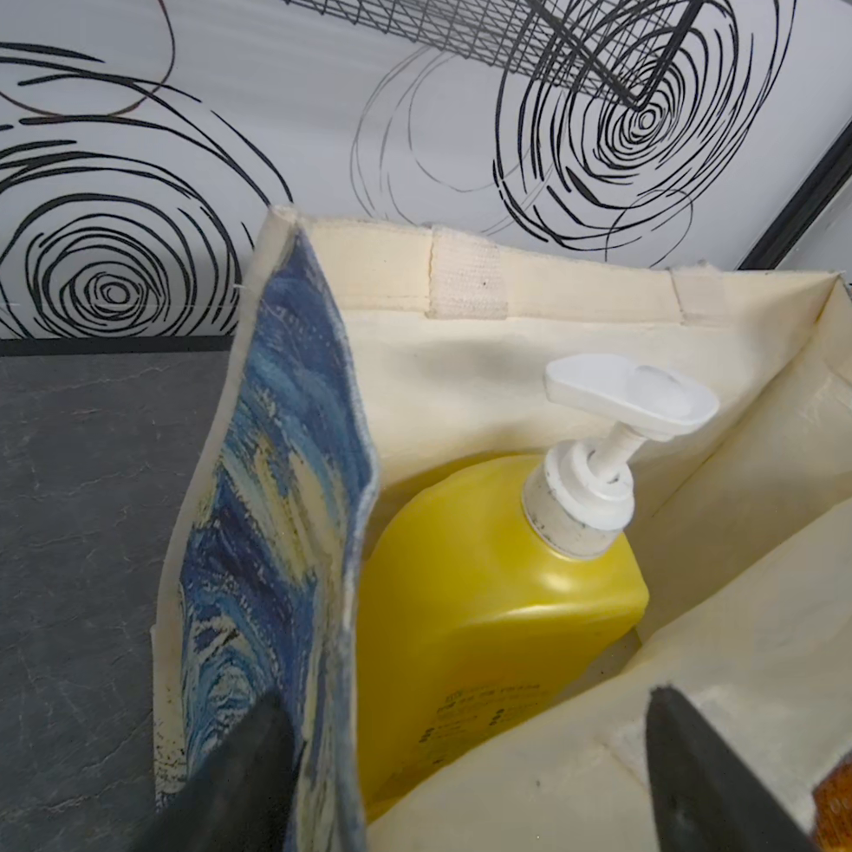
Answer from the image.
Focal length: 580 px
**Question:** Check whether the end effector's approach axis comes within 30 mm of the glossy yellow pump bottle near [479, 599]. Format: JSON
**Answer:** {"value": false}

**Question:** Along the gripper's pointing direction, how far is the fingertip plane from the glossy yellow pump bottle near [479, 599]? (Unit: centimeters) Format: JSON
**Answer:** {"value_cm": 8.3}

